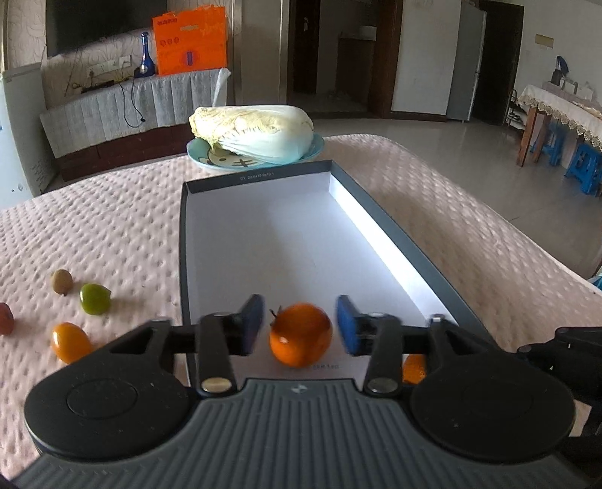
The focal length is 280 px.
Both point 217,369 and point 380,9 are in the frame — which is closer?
point 217,369

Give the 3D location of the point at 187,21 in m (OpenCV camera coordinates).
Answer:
(-0.601, -1.141, 1.079)

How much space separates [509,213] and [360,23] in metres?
2.877

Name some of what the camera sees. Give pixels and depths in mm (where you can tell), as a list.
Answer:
- little stem (274, 313)
- bench (113, 225): 285 mm

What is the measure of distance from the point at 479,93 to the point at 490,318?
379.1cm

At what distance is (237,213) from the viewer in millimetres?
299

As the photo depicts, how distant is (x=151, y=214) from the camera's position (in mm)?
303

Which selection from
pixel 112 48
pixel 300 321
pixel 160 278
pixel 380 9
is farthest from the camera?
pixel 380 9

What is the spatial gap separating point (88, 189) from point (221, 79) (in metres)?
1.300

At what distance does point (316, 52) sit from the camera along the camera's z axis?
2.826 metres

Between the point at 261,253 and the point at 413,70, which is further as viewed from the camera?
the point at 413,70

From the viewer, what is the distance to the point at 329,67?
3006 mm

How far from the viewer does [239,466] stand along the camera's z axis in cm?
3.6

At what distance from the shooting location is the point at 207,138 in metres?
0.398

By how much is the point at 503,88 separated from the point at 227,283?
4.168 metres

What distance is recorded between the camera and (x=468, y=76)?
238.5 centimetres

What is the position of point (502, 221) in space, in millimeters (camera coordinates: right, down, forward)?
(278, -20, 314)

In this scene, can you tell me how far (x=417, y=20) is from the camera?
1.810m
